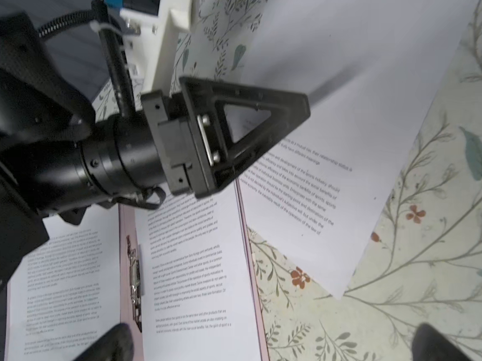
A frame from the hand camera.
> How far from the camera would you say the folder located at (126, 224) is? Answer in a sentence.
The folder located at (126, 224) has a depth from the camera of 44.8 cm.
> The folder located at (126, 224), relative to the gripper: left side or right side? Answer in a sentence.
The folder located at (126, 224) is positioned to the gripper's left.
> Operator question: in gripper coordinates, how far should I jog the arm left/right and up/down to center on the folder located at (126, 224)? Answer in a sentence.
The in-plane displacement from the gripper axis to the folder located at (126, 224) amounts to 23.0 cm left and 17.3 cm down.
